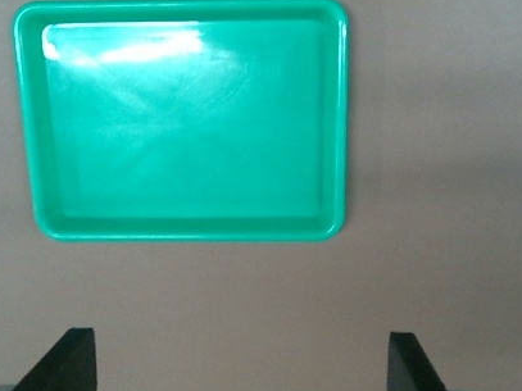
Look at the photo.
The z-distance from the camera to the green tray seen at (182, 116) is 0.536 meters.
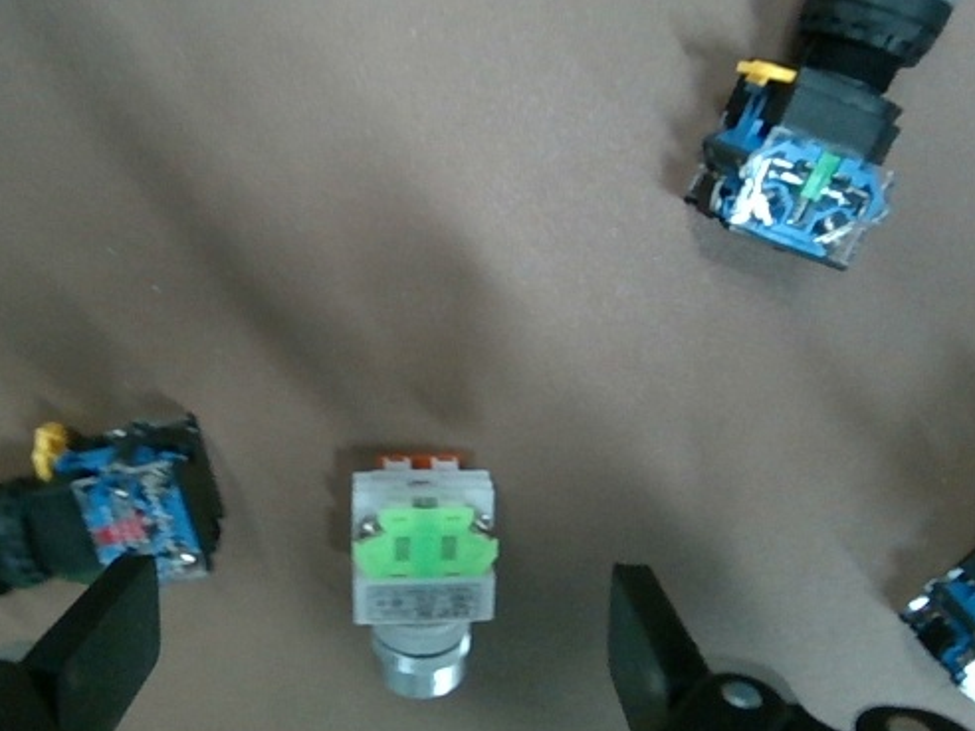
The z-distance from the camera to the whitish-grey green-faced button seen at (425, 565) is 0.193 meters.
